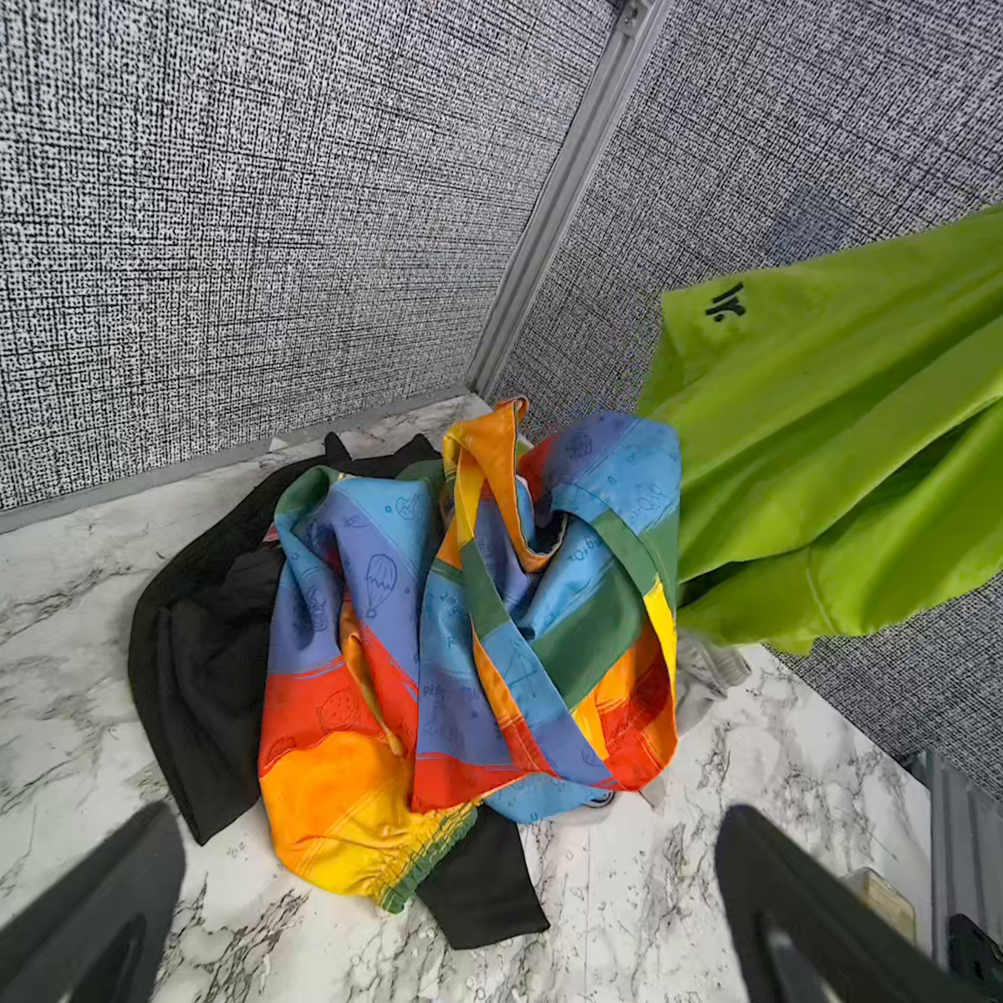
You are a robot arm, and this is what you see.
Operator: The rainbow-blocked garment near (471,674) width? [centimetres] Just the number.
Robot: 22.5
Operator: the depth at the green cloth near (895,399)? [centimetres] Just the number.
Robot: 27.7
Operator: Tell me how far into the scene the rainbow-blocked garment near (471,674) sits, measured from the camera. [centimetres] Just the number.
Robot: 28.9
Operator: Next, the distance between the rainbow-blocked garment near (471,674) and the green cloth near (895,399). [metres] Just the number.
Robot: 0.246
